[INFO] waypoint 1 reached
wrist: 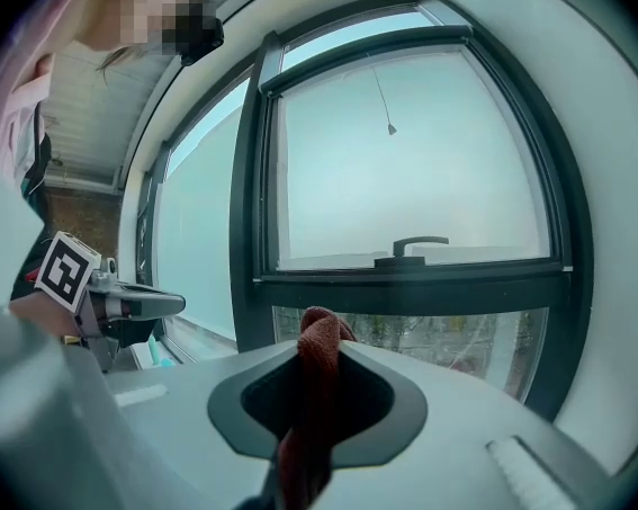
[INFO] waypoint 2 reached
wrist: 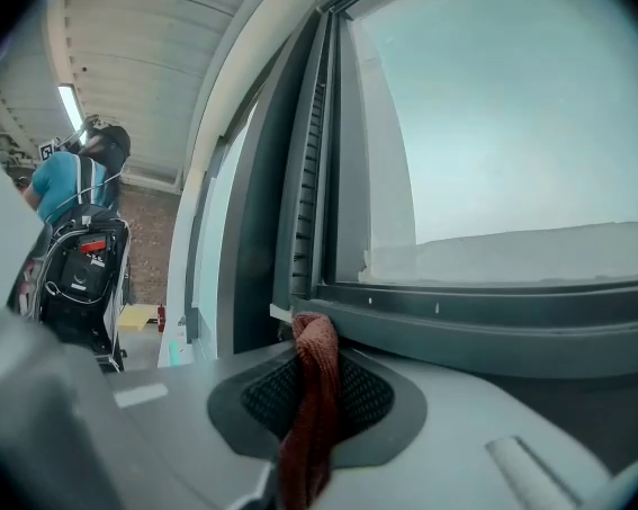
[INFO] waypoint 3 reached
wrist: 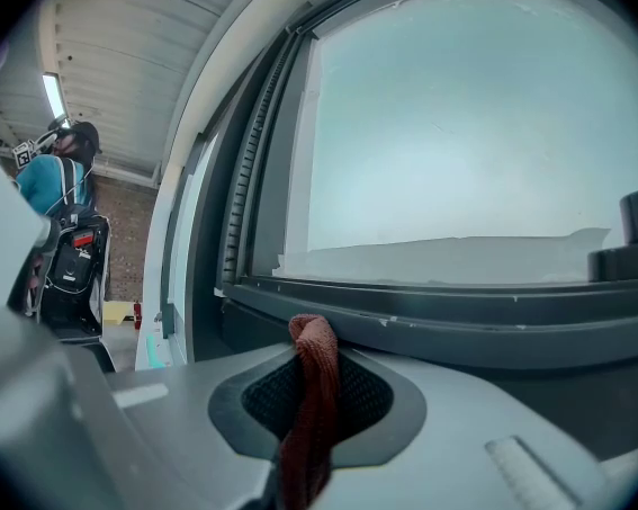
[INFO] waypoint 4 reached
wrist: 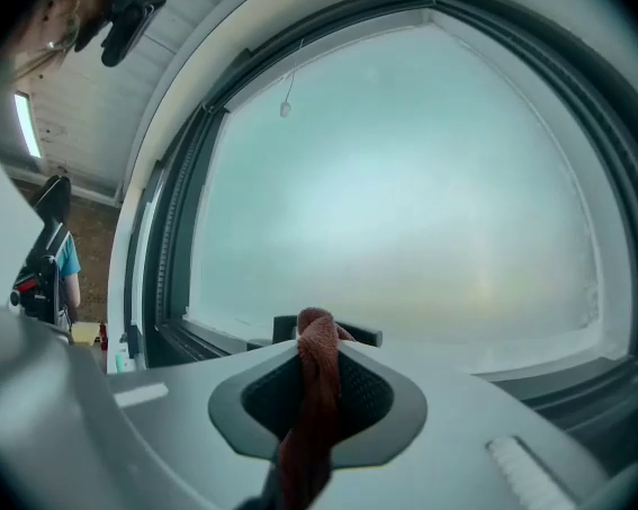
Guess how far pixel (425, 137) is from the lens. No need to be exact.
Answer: Approx. 17 centimeters
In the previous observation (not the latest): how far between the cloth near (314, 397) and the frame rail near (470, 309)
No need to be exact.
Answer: Approx. 10 centimeters
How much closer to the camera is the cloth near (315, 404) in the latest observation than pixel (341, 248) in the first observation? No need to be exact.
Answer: 40 centimeters
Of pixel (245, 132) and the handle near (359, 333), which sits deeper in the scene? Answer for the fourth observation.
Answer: Pixel (245, 132)
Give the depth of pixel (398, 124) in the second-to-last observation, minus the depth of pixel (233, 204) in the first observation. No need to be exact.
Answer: -38 centimeters
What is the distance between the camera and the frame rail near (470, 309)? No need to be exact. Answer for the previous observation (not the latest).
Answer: Approx. 6 centimeters
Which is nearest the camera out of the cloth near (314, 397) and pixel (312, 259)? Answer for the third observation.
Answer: The cloth near (314, 397)
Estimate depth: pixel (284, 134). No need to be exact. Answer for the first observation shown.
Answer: Approx. 59 centimeters
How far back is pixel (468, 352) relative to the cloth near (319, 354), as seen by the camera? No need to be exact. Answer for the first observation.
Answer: Approx. 26 centimeters
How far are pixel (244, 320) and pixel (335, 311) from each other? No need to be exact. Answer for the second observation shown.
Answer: Approx. 8 centimeters
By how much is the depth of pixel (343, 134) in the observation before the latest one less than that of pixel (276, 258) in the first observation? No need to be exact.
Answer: 35 centimeters
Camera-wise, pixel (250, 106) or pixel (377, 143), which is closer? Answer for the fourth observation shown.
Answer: Pixel (377, 143)
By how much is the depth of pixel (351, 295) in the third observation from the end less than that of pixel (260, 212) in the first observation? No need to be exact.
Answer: 42 centimeters
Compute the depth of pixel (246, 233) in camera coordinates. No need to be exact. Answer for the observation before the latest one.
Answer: Approx. 22 centimeters
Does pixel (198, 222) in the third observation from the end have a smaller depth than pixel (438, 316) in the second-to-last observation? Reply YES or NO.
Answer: NO
